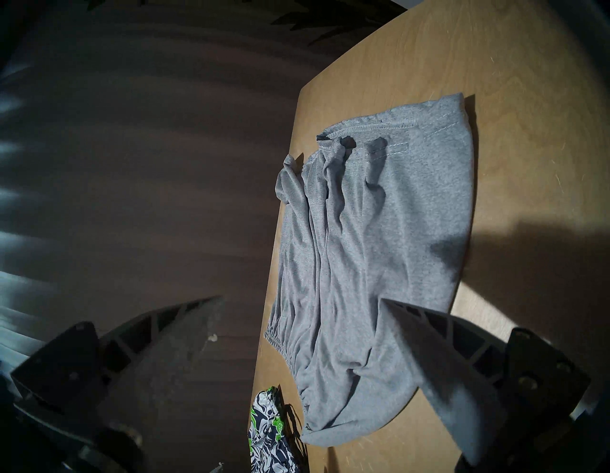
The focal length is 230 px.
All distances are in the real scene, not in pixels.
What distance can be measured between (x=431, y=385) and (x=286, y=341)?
1.220ft

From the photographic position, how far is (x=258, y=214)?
107.4 cm

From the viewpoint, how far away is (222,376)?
130.5cm

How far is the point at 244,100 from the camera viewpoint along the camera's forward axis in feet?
2.988

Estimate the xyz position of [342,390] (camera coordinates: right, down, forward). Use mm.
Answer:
(43, 163, 228)

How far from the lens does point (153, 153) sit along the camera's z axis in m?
0.873

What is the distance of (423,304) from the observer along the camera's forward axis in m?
0.153

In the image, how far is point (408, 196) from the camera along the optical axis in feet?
0.577

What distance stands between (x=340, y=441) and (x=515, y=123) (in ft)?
1.028

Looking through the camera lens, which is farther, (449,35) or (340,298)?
(340,298)

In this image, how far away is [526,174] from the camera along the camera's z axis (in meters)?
0.101

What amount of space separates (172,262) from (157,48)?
0.911 meters

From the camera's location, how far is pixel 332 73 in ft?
1.128

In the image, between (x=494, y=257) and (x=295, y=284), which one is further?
(x=295, y=284)

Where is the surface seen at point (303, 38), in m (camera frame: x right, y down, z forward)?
(0.008, -0.842, 0.889)

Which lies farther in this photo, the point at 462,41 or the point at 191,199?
the point at 191,199

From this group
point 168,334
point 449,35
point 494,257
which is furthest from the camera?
point 449,35

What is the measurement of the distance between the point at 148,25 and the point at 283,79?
23.84 inches

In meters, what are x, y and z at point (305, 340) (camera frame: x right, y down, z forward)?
(0.005, 0.152, 0.328)

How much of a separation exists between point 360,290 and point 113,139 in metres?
1.094

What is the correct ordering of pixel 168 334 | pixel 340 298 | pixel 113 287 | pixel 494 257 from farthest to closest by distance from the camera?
pixel 113 287
pixel 340 298
pixel 494 257
pixel 168 334

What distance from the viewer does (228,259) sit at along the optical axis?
1.107 metres

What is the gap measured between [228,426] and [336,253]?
187.0 cm
